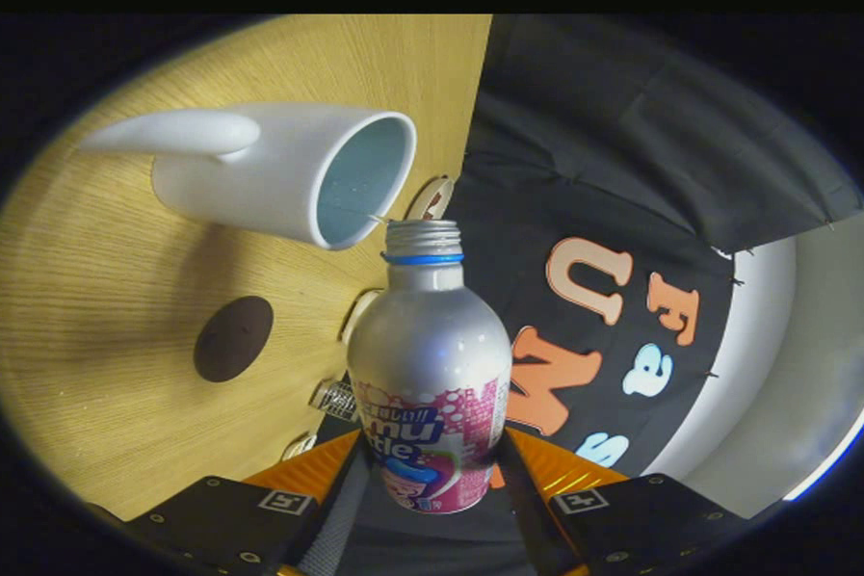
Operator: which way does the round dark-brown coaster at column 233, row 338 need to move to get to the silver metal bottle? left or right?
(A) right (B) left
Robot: A
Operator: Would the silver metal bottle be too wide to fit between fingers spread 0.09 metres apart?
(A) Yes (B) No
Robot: B
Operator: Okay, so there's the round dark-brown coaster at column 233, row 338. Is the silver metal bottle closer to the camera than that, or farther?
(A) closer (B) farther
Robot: A
